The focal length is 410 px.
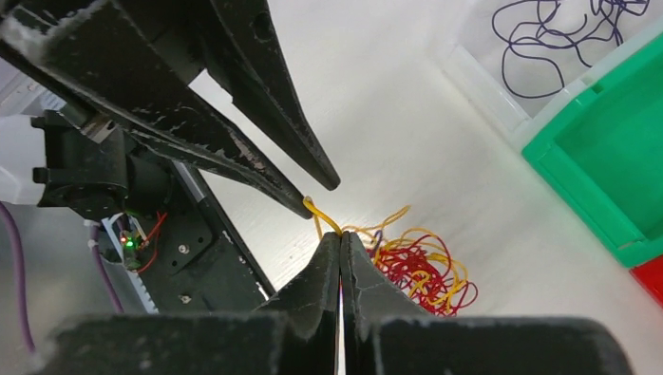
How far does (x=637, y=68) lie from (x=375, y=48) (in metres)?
0.238

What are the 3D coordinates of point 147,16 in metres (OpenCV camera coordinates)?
(-0.055, -0.051, 0.124)

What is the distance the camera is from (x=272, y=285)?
1.384 feet

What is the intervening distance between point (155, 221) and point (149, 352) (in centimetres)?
46.9

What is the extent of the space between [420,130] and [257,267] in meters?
0.218

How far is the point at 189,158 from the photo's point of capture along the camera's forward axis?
0.587 feet

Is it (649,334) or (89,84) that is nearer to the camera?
(89,84)

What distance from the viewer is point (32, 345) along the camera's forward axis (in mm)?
500

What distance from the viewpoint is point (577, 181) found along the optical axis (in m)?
0.312

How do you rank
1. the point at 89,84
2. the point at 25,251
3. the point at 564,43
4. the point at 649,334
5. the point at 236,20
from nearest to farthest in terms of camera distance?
the point at 89,84 < the point at 236,20 < the point at 649,334 < the point at 564,43 < the point at 25,251

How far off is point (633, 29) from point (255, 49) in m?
0.380

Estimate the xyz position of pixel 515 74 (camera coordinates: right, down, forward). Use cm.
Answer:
(17.3, -10.6, 38.1)

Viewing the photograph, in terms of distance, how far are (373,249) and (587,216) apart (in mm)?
181

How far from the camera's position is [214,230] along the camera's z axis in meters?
0.450

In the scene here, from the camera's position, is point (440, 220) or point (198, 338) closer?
point (198, 338)

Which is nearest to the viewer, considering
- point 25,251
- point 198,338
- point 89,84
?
point 198,338

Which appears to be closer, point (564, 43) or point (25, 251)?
point (564, 43)

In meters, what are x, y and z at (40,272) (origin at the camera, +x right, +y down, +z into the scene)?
(-0.366, 0.108, 0.522)

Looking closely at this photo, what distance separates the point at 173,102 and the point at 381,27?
0.363 meters

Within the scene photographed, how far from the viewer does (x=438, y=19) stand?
0.420 metres

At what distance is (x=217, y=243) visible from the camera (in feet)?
1.467

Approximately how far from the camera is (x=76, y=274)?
503 millimetres

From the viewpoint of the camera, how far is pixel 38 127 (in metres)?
0.345
